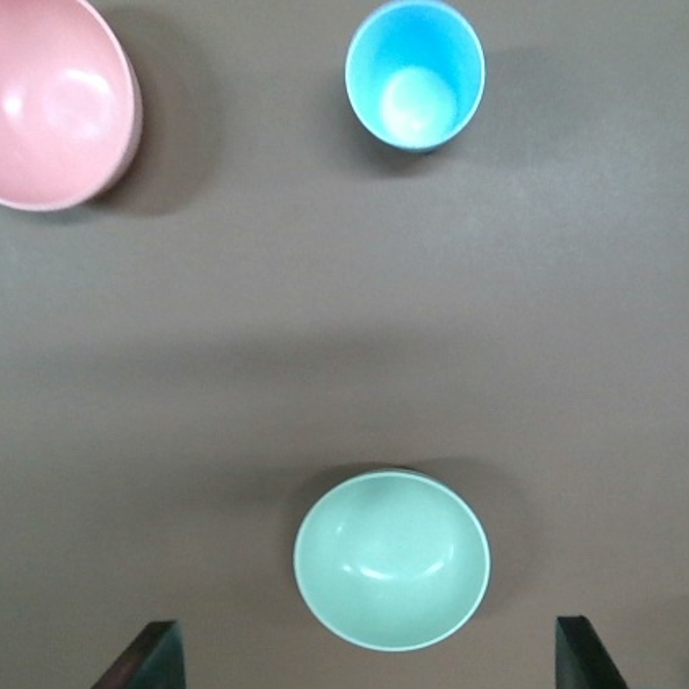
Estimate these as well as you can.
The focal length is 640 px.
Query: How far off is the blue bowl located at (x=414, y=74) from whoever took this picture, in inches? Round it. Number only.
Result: 16
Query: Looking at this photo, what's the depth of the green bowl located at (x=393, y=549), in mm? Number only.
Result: 485
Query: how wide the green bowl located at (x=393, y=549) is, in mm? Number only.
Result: 136
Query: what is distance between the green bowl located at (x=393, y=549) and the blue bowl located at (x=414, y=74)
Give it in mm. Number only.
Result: 336
